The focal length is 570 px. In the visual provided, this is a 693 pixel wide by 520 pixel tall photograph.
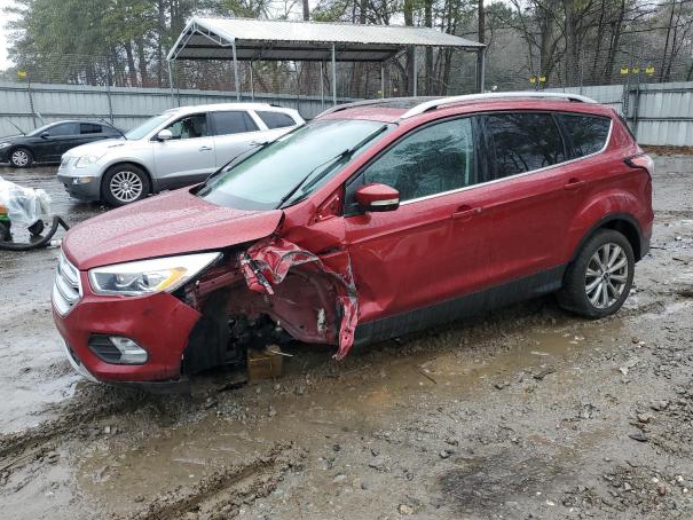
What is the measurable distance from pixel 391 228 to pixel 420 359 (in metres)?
1.10

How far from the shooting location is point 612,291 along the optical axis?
4.57 meters

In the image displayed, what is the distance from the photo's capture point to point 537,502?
2.58 meters

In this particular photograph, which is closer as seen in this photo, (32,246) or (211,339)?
(211,339)

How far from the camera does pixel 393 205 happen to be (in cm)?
322

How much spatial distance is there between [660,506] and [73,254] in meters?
3.15

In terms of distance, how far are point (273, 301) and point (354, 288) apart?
495 millimetres

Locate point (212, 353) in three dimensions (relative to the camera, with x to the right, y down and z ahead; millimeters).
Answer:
(-762, 530, 3234)

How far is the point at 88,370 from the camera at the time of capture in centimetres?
301

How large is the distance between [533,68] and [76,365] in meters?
33.6

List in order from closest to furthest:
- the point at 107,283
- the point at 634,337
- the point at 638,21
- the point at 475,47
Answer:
the point at 107,283
the point at 634,337
the point at 475,47
the point at 638,21

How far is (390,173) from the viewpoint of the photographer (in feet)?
11.5

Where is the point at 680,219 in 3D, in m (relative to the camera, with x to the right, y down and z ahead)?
(4.84, -0.59, 8.24)

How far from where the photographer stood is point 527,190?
3924 mm

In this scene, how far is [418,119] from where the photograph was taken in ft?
12.0

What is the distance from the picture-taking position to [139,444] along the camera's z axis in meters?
3.06

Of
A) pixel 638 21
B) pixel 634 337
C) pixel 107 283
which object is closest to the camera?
pixel 107 283

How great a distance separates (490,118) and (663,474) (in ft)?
7.90

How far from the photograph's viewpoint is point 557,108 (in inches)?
170

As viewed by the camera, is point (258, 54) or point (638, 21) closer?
point (258, 54)

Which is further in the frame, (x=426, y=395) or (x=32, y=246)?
(x=32, y=246)

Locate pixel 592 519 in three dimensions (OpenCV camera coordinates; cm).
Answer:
(106, 112, 247)

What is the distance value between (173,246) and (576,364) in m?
2.75
